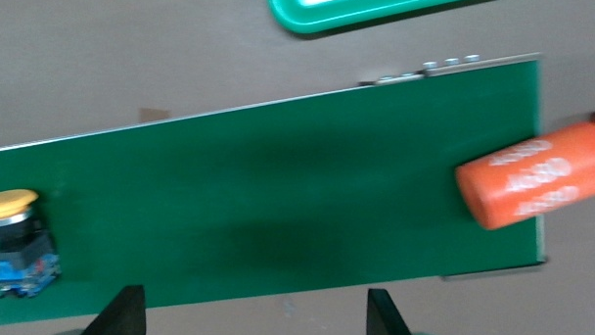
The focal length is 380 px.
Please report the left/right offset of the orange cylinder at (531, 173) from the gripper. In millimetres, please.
Right: 174 millimetres
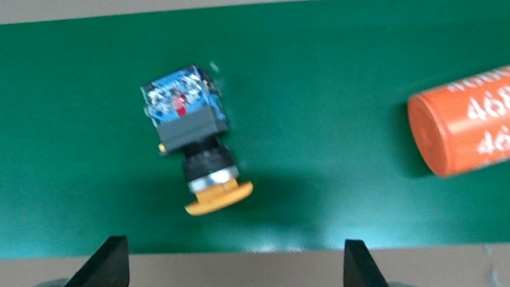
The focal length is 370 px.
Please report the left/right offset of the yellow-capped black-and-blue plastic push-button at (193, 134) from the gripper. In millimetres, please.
Left: 27 millimetres
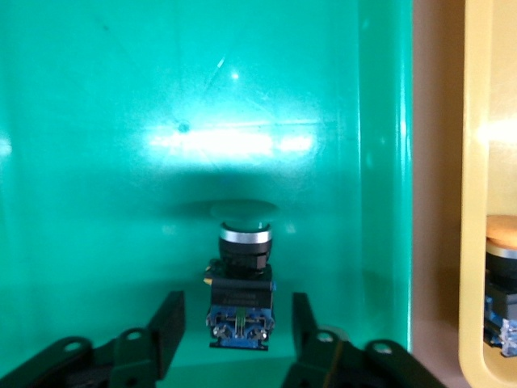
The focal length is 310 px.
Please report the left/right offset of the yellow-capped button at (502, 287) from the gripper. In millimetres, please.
Right: 156 millimetres
